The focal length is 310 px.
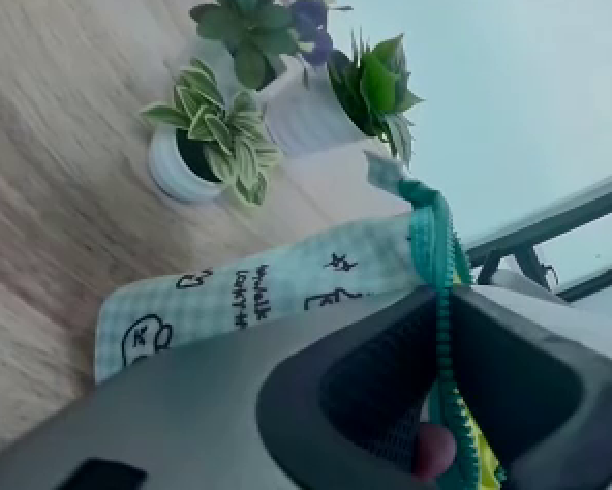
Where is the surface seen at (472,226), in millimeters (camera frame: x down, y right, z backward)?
(-52, 743, -1304)

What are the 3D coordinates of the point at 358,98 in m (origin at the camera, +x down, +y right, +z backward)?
(-0.134, 0.043, -0.267)

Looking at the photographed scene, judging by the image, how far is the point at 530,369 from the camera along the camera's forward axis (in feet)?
0.223

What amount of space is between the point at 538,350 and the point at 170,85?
0.959ft

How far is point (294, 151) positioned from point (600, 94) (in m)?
1.108

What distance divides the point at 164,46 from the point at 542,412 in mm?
330

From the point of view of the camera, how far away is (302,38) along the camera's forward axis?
0.626 ft

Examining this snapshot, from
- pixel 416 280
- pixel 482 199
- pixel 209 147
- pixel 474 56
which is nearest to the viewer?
pixel 416 280

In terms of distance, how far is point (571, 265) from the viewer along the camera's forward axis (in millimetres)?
1393

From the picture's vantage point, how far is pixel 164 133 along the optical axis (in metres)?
0.196

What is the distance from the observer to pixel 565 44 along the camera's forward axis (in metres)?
0.571

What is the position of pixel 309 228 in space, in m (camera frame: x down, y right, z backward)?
(-0.018, 0.003, -0.354)

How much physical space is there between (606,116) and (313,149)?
3.841ft

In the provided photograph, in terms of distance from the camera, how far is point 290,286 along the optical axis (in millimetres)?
141

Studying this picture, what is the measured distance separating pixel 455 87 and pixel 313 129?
76.9 centimetres

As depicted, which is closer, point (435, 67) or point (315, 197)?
point (315, 197)

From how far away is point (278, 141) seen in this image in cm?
33.2

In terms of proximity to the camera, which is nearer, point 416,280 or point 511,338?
point 511,338

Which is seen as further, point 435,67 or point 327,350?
point 435,67

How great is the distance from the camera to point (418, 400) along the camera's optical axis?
109 mm

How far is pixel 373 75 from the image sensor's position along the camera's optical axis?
0.830 ft

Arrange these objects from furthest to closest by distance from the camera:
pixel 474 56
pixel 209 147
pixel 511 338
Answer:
pixel 474 56 → pixel 209 147 → pixel 511 338

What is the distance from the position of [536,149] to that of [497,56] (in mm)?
441
